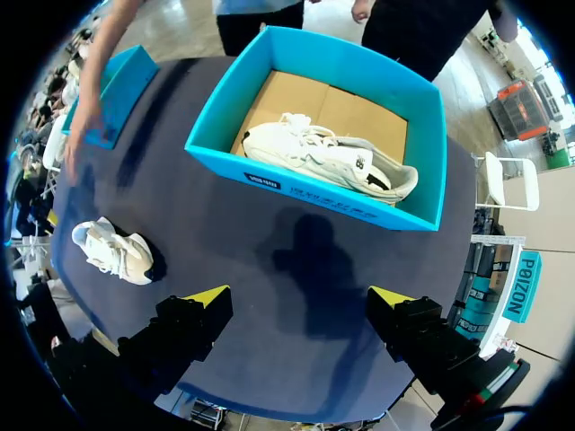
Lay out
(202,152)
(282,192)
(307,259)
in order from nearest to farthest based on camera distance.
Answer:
(202,152) < (282,192) < (307,259)

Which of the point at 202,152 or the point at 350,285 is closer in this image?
the point at 202,152

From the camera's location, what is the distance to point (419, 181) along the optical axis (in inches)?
11.67

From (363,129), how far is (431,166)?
168 millimetres

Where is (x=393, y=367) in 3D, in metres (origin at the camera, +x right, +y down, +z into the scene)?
(0.260, 0.409, 0.358)

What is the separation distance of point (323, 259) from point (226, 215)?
0.660 ft

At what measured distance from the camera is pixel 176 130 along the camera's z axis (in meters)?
0.33

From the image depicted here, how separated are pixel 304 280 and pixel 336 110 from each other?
14.09 inches

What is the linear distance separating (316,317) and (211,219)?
284 millimetres

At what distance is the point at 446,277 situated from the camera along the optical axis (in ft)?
1.23

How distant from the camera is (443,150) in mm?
233

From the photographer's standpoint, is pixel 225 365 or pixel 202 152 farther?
pixel 225 365

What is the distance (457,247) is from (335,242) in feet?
1.20

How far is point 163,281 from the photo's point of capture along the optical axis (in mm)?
321

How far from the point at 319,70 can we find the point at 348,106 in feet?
0.35

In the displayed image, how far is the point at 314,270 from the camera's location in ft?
1.14

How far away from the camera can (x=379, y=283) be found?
1.176ft

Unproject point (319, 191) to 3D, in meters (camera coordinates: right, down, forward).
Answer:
(0.024, -0.037, 0.236)

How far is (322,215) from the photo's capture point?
1.154 feet

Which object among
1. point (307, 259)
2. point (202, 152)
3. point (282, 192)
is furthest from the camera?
point (307, 259)

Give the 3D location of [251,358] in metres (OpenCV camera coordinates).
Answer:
(-0.111, 0.311, 0.332)

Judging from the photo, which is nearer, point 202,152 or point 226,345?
point 202,152

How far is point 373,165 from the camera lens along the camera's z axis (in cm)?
31.5
